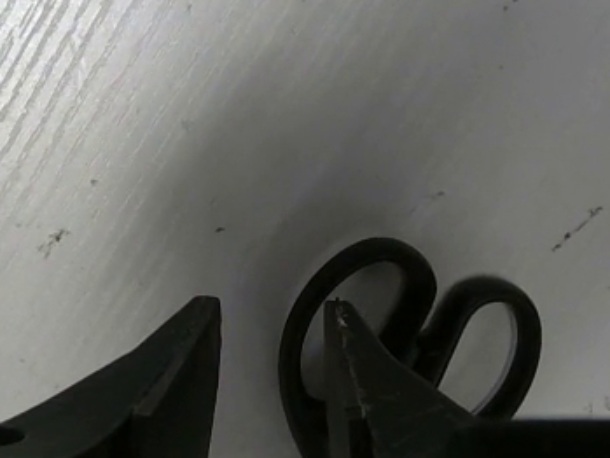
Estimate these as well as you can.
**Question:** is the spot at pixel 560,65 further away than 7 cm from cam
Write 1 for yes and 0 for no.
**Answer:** 1

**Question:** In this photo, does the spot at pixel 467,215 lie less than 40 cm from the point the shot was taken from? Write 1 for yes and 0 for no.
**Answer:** 1

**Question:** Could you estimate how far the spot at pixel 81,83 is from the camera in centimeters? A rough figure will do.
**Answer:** 14 cm

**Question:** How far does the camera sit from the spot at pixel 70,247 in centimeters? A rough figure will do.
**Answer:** 15 cm

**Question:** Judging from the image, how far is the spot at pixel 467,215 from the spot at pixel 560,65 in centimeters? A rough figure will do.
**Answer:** 4 cm

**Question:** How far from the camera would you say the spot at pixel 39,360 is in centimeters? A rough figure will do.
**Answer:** 16 cm

